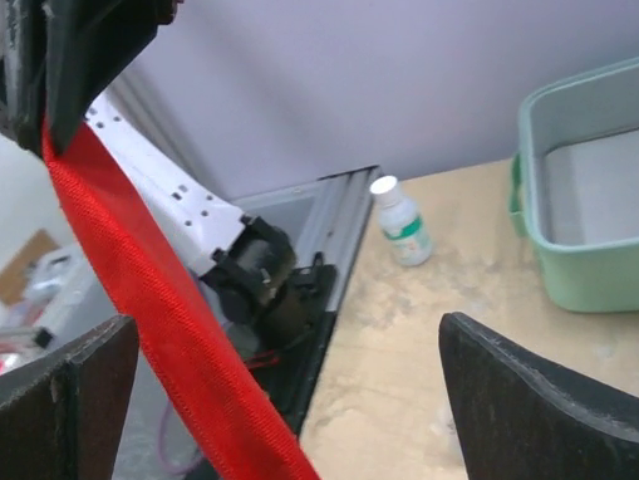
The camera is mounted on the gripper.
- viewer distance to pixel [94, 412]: 0.11 metres
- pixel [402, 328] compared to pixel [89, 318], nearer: pixel [402, 328]
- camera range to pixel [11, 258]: 2.67 metres
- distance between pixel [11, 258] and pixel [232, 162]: 2.30 metres
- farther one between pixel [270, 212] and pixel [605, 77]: pixel [270, 212]
